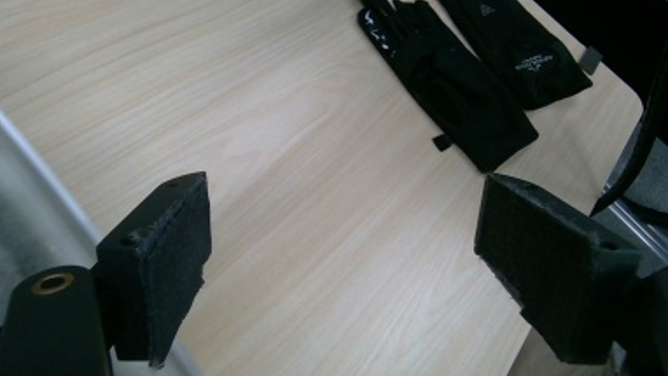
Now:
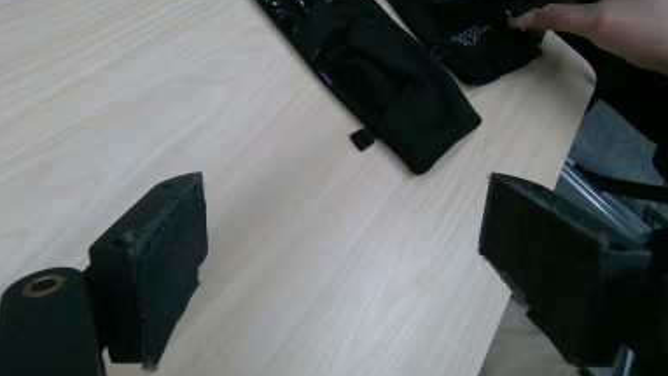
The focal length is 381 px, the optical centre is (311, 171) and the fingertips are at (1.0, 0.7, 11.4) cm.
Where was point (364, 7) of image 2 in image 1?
[445, 38]
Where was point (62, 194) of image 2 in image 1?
[234, 163]
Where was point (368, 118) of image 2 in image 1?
[446, 126]
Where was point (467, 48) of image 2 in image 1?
[529, 75]
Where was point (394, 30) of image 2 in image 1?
[468, 57]
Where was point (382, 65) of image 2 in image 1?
[458, 85]
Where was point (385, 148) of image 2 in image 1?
[459, 150]
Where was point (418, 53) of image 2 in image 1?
[487, 77]
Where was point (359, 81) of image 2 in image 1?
[441, 96]
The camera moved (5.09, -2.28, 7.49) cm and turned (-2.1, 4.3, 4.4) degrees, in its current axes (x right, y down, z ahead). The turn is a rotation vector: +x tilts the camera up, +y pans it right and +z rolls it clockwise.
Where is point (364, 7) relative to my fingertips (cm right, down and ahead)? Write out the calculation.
Same point in image 1: (445, 38)
Lens distortion: small
Corrected for the turn = (445, 38) rotated by (2.1, -4.3, -4.4) degrees = (404, 17)
Parallax in x = 404 - 364 = 40 px
Pixels from centre = 404 - 311 = 93 px
Depth = (focal length * move right - pixels from centre * move ahead) / parallax = (381 * 5.09 - 93 * 7.49) / 40 = (1939.29 - 696.57) / 40 = 1242.72 / 40 = 31.1 cm
Right of the camera = (x - centre x) * depth / focal length = (364 - 311) * 31.1 / 381 = 4.3 cm
Down from the camera = (y - centre y) * depth / focal length = (7 - 171) * 31.1 / 381 = -13.4 cm
Offset = (right, down, depth) - fingertips = (4.3, -13.4, 31.1) - (1.0, 0.7, 11.4) = (3.3, -14.1, 19.7) cm
Between the fingers? no
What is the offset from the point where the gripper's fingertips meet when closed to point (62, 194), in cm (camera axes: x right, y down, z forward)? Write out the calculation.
Same point in image 1: (234, 163)
Lens distortion: small
Corrected for the turn = (234, 163) rotated by (2.1, -4.3, -4.4) degrees = (203, 156)
Parallax in x = 203 - 62 = 141 px
Pixels from centre = 203 - 311 = -108 px
Depth = (focal length * move right - pixels from centre * move ahead) / parallax = (381 * 5.09 - (-108) * 7.49) / 141 = (1939.29 - (-808.92)) / 141 = 2748.21 / 141 = 19.5 cm
Right of the camera ≈ -12.9 cm
Down from the camera ≈ 1.2 cm
Offset = (right, down, depth) - fingertips = (-12.9, 1.2, 19.5) - (1.0, 0.7, 11.4) = (-13.9, 0.5, 8.1) cm
Between the fingers? no
